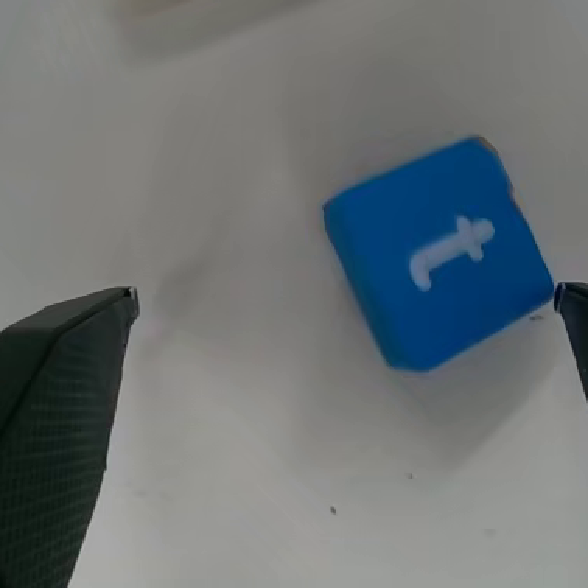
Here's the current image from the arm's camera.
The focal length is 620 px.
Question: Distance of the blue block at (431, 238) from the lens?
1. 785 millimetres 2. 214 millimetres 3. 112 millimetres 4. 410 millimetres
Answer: 3.

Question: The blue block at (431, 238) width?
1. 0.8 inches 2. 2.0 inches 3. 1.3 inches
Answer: 3.

